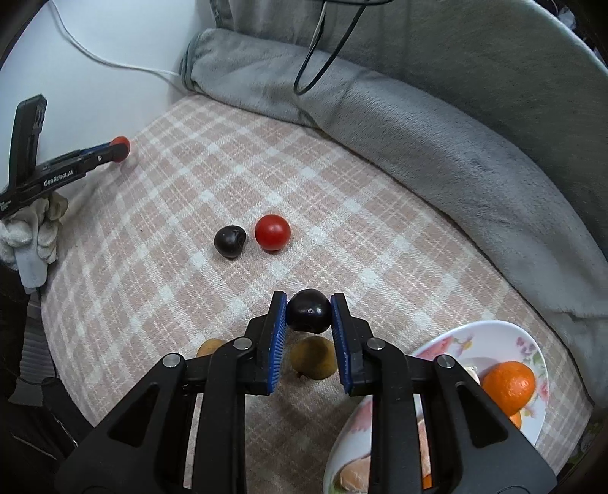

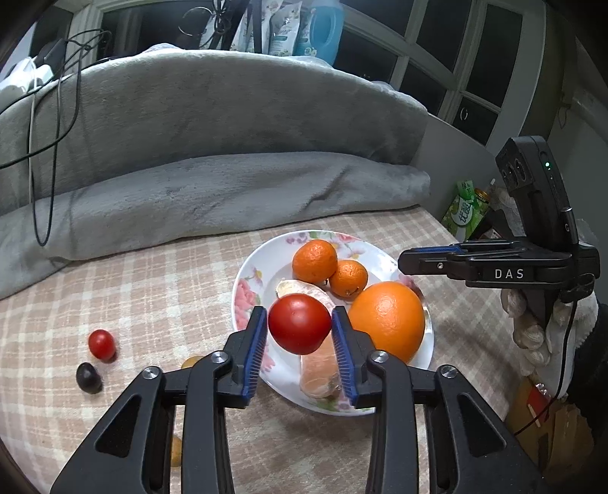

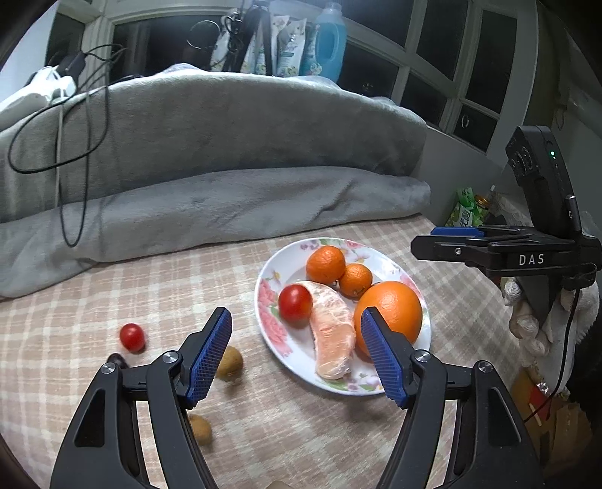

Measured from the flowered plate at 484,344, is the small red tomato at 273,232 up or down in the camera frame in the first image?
up
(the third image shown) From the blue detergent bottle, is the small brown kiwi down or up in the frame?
down
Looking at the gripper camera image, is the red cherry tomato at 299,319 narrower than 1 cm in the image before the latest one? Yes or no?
no
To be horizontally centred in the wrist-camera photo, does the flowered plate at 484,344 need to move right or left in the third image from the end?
left
